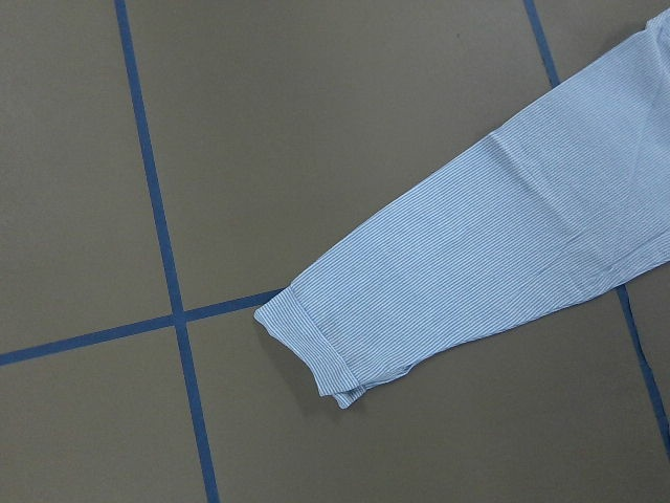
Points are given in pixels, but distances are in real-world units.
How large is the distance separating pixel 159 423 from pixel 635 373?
0.425 meters

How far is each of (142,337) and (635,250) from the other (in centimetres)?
45.8

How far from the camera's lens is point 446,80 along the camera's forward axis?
0.476 metres

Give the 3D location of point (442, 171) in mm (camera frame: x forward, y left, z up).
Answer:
(461, -101, 79)

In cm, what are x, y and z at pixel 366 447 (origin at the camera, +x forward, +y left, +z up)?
(42.2, -2.7, -16.8)

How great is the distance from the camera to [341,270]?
44.2 centimetres

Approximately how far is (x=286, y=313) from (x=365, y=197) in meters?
0.131

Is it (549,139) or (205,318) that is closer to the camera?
(205,318)

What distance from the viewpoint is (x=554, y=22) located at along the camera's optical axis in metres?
0.489

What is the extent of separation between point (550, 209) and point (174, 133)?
1.185 feet

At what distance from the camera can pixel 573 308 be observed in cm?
44.6

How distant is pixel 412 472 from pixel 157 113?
1.314 ft

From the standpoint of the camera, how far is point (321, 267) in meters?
0.442

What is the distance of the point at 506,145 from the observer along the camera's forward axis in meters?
0.466

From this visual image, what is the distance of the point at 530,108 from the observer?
0.473 m

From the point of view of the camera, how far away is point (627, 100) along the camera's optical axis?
477mm

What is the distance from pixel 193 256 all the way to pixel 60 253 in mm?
120

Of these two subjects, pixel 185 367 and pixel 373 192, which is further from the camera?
pixel 373 192

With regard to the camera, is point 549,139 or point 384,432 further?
point 549,139

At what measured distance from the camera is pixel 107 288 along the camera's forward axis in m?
0.436

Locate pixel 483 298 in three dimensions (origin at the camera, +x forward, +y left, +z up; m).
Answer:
(0.443, -0.134, -0.040)
